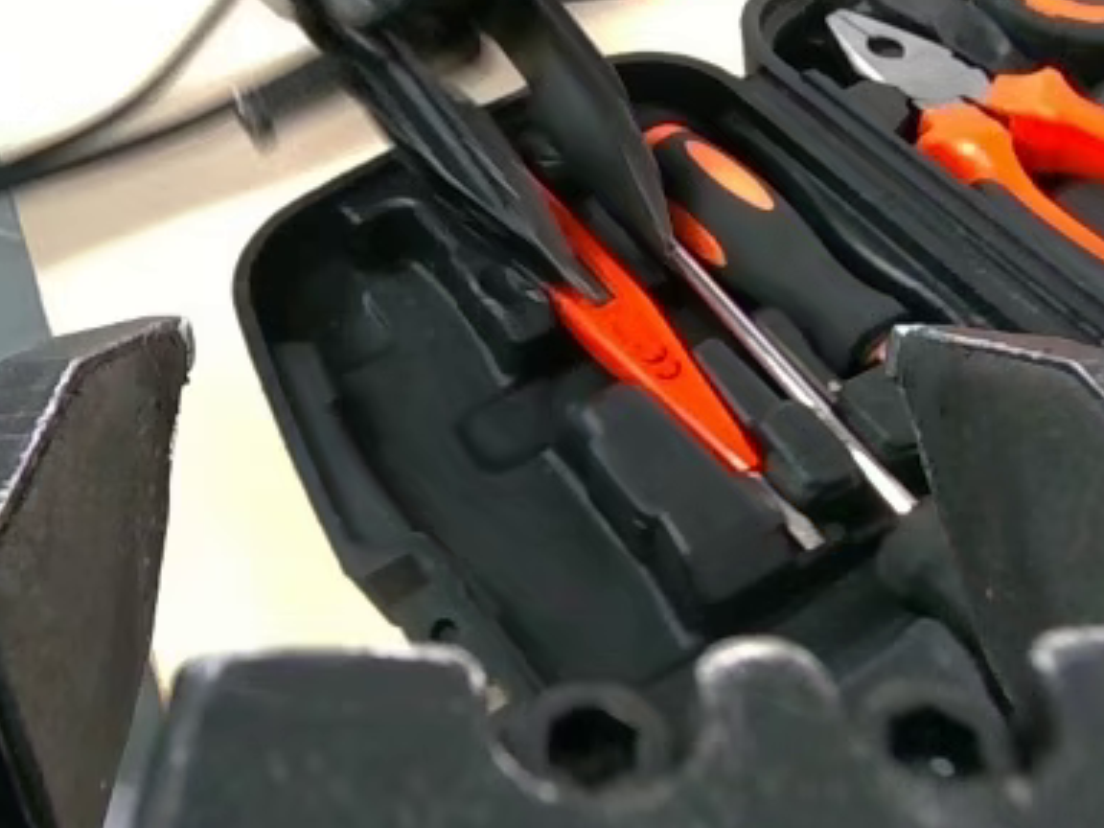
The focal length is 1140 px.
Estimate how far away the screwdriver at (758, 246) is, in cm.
25.6
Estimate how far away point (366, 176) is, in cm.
28.2
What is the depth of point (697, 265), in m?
0.259
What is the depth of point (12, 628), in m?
0.063
